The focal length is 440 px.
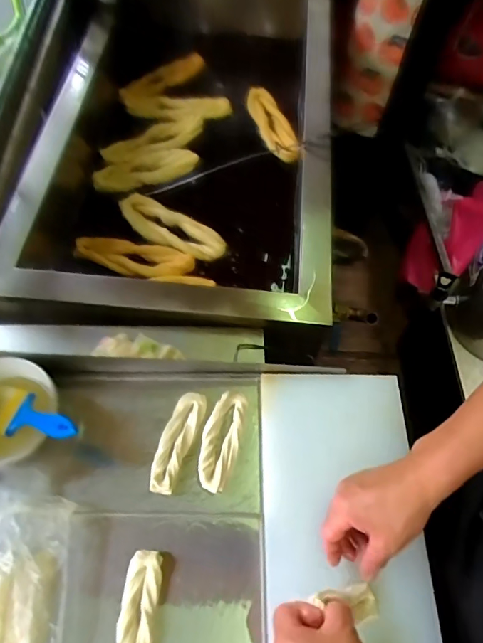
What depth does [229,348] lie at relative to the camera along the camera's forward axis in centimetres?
73.7

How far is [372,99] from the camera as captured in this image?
118.8 cm

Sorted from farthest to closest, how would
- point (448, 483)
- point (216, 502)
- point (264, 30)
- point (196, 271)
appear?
1. point (264, 30)
2. point (196, 271)
3. point (216, 502)
4. point (448, 483)

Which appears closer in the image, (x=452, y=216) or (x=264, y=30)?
(x=264, y=30)

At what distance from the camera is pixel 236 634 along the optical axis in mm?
505

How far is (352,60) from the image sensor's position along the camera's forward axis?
111.6cm

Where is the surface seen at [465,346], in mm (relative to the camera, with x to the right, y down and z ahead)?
(560, 61, 1111)

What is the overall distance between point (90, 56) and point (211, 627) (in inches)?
50.24

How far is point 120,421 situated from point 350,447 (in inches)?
12.55

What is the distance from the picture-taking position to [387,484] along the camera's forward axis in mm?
429

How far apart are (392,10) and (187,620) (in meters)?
1.272

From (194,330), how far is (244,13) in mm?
952

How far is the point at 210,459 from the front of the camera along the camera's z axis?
547 mm

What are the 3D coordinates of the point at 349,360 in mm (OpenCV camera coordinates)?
(385, 141, 1587)

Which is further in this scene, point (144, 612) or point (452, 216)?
point (452, 216)

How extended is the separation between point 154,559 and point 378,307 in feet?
4.507

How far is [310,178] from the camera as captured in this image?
3.033 ft

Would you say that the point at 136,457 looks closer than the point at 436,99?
Yes

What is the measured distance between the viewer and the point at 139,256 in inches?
33.91

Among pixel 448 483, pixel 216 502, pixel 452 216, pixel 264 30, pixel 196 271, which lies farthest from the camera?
pixel 452 216

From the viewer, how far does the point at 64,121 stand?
3.922 ft

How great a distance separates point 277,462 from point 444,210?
1171 mm

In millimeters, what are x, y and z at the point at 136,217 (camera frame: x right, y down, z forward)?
(-214, -213, 906)
